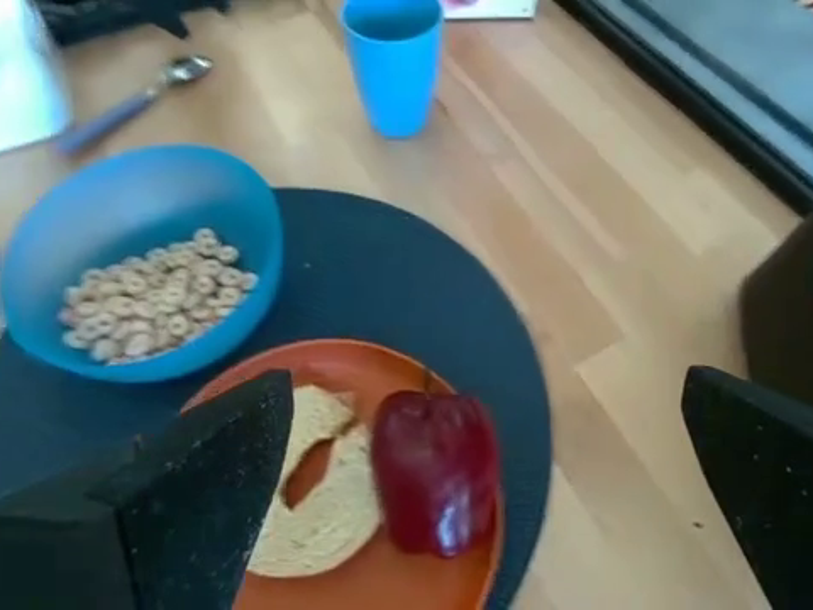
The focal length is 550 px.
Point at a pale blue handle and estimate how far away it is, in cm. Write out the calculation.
Position in the image: (71, 143)
Endpoints: (59, 150), (151, 92)
Size in pixels = sqrt((151 - 59)^2 + (150 - 92)^2) = 109 px
True size ≈ 9.6 cm
Distance from the camera = focal length * true size / size in pixels = 550 * 9.6 / 109 = 48.4 cm
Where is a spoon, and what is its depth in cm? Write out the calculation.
Position in the image: (188, 68)
Endpoints: (58, 148), (205, 57)
Size in pixels = sqrt((205 - 58)^2 + (148 - 57)^2) = 173 px
True size ≈ 15.8 cm
Distance from the camera = focal length * true size / size in pixels = 550 * 15.8 / 173 = 50.2 cm
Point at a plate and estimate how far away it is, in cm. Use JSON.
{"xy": [388, 578], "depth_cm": 29.6}
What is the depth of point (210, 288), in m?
0.381
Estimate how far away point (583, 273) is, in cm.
41.3
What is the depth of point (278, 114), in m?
0.505
